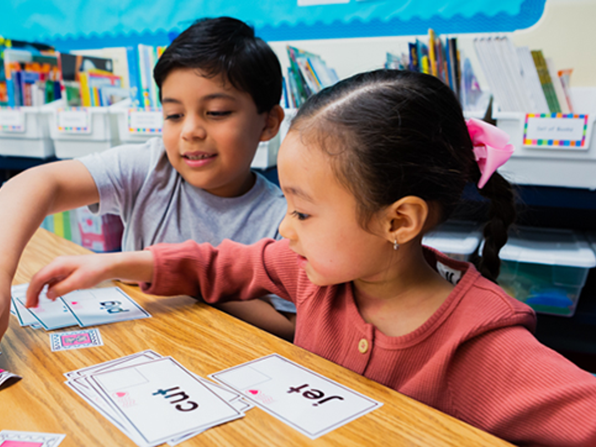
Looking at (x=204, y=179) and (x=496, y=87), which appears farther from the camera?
(x=496, y=87)

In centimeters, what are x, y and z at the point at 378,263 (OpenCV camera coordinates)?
(10, 5, 62)

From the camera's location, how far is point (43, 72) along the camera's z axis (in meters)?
1.78

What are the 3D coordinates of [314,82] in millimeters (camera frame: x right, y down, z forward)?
(48, -422, 1422)

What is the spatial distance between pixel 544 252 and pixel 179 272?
0.97 meters

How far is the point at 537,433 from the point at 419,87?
0.40m

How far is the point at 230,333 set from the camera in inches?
23.7

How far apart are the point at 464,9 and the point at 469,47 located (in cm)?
14

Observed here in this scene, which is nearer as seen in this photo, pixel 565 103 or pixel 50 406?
pixel 50 406

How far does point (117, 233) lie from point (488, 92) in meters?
1.35

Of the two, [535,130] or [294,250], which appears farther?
[535,130]

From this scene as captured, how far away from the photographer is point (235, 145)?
93 centimetres

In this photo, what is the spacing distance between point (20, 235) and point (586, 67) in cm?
163

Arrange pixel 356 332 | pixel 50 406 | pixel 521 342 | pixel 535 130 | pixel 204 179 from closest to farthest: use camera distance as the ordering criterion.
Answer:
1. pixel 50 406
2. pixel 521 342
3. pixel 356 332
4. pixel 204 179
5. pixel 535 130

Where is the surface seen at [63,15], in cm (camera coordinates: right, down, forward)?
(-109, -97, 214)

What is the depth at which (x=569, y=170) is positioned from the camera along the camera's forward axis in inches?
46.4

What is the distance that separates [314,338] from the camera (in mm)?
694

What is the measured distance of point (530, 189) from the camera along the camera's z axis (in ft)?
4.02

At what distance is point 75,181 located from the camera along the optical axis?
878 millimetres

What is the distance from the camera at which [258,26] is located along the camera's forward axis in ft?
6.15

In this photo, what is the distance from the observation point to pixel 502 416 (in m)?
0.52

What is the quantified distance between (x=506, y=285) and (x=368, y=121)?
38.1 inches

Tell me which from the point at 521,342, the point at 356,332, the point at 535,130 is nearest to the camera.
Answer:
the point at 521,342
